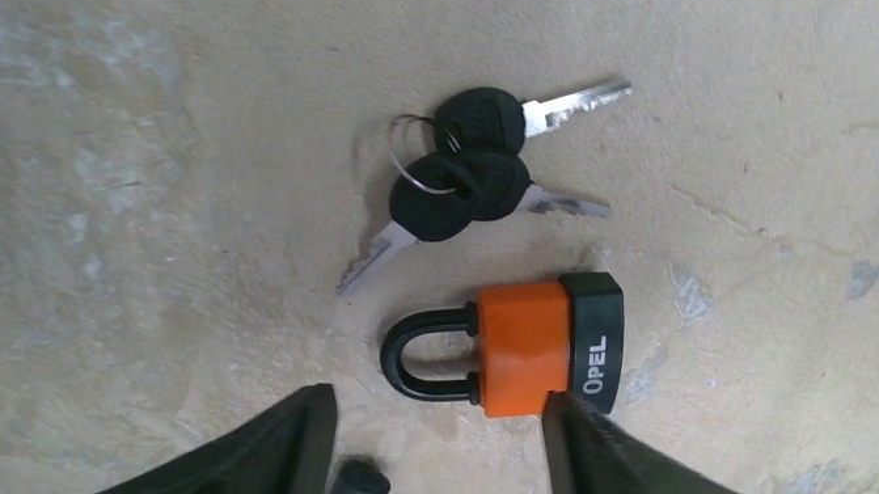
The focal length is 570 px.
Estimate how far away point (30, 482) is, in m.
0.18
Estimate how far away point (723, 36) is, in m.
0.15
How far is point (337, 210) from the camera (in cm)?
15.5
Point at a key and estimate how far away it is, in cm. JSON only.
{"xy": [482, 115], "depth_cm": 14.6}
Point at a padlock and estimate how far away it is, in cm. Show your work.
Pixel: (544, 325)
Endpoints: (380, 352), (623, 341)
Apparent size = √((623 - 380)² + (352 - 341)²) = 243 px
Actual size ≈ 7.3 cm
Distance from the camera = focal length × actual size / apparent size = 570 × 7.3 / 243 = 17.1 cm
